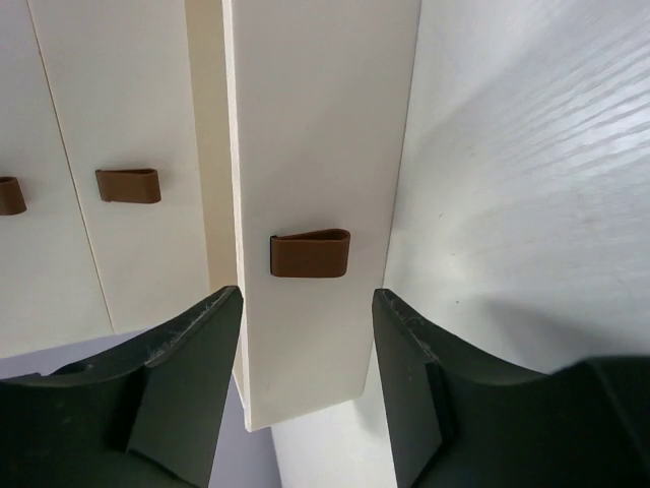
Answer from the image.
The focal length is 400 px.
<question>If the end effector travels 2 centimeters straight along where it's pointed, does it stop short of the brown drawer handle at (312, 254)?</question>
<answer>yes</answer>
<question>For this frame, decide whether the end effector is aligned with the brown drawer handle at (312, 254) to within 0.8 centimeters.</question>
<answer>no</answer>
